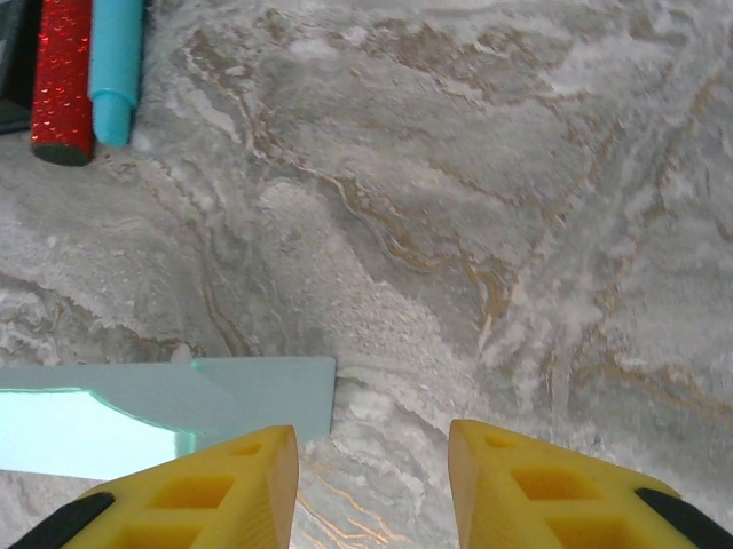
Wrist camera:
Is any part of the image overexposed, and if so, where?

Yes, a glare patch at lower left

In terms of depth, which comes first from the camera: the surface at (258,484) or the surface at (434,444)?

The surface at (258,484).

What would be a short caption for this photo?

Yellow gripper above a marbled surface

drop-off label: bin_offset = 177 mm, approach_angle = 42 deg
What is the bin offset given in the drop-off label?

The bin offset is 177 mm.

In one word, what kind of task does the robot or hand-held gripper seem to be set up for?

Grasping

What's the depth of the red glittery stick located at (60,74) in this frame?

34.4 cm.

In this image, is the surface at (399,508) over 9 cm away from the camera?

Yes.

